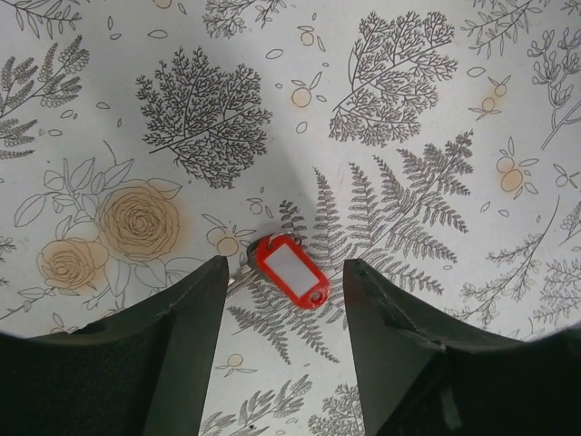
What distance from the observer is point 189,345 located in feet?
0.32

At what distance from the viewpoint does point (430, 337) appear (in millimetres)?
69

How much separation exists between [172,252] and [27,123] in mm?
85

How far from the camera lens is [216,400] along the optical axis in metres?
0.20

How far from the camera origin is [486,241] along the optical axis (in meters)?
0.20

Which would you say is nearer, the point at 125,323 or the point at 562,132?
the point at 125,323

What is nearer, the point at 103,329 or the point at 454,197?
the point at 103,329

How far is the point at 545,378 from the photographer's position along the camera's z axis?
0.125 feet

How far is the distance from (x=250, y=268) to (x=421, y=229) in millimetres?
94

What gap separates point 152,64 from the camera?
15.5 cm

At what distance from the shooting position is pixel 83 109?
156 millimetres

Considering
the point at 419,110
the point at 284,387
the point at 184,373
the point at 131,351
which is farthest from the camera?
the point at 284,387

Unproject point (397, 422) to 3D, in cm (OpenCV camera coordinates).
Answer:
(2.4, 4.5, 7.9)

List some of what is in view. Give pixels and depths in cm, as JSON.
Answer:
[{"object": "red-tagged key", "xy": [291, 270], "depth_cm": 18.3}]

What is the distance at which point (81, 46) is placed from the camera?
150mm

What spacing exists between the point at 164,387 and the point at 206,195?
0.11 m

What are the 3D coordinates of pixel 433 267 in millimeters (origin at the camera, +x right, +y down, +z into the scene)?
(79, 25, 196)

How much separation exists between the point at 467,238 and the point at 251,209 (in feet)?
0.39
